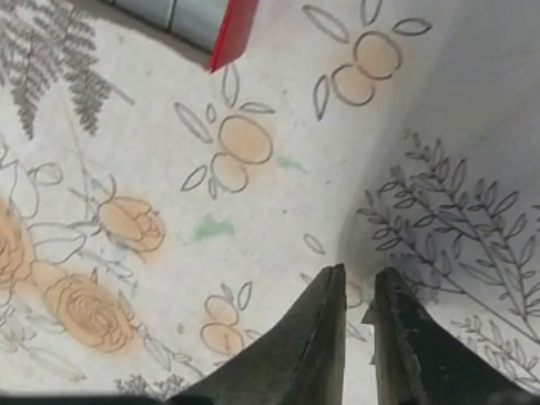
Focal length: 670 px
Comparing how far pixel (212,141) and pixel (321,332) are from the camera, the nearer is pixel (321,332).
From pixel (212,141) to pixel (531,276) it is 8 cm.
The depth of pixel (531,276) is 13 cm.
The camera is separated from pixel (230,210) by 16 cm.
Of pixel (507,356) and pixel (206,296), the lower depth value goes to pixel (507,356).
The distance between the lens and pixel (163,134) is 16 cm.
